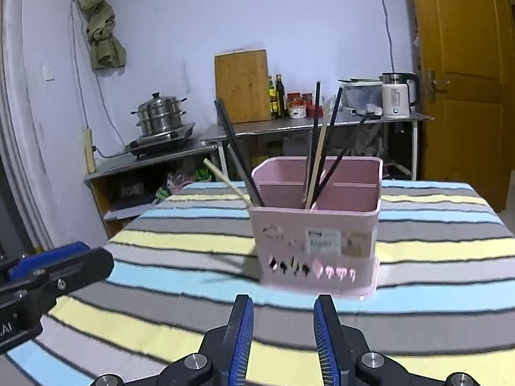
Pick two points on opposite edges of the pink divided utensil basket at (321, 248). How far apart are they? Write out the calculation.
Physical span ≈ 13.6 cm
Edge pixels: (251, 222), (376, 227)
Span in the image = sqrt((376 - 251)^2 + (227 - 222)^2) = 125 px
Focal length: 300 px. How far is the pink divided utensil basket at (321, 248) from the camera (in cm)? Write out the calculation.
Distance = focal length * physical span / span in the image = 300 * 13.6 / 125 = 32.6 cm
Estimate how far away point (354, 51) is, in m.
1.552
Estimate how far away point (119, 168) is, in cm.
129.8
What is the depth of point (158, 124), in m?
1.368
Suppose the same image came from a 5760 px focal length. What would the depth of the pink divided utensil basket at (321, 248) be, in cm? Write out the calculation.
Distance = focal length * physical span / span in the image = 5760 * 13.6 / 125 = 626.7 cm
